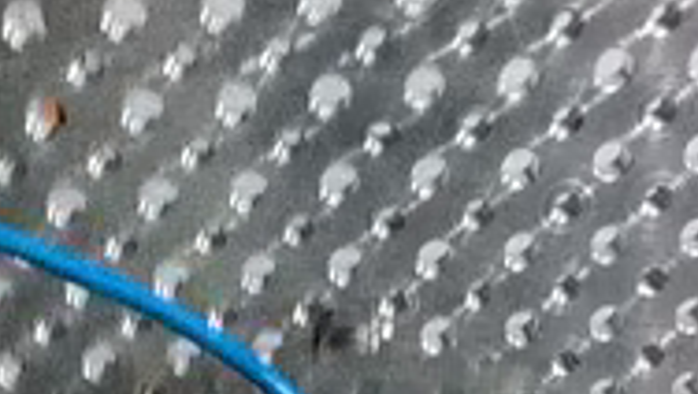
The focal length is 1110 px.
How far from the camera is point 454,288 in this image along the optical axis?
25.7 centimetres

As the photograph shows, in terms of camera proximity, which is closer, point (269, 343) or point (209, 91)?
point (209, 91)

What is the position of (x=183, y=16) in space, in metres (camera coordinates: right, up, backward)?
(-0.034, 0.036, -0.234)

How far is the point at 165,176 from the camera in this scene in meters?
0.246

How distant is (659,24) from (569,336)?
0.241 ft

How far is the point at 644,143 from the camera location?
0.246 m

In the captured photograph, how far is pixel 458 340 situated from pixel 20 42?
11.7 cm

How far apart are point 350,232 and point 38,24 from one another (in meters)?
0.078

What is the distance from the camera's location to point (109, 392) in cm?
26.4

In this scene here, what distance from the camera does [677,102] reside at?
243 mm

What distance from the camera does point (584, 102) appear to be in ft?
0.796

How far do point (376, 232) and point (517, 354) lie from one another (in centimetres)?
4.7

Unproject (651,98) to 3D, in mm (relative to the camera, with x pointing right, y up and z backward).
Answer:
(65, 21, -243)

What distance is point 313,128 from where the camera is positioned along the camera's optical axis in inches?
9.57

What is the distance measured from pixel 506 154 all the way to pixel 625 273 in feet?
0.135

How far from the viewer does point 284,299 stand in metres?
0.257

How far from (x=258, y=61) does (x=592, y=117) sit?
7.2cm

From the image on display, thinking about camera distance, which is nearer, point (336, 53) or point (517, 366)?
point (336, 53)

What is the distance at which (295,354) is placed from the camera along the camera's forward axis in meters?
0.262

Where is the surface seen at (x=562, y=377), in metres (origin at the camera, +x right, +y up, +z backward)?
(0.052, -0.043, -0.266)

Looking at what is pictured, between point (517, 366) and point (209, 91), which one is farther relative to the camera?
point (517, 366)
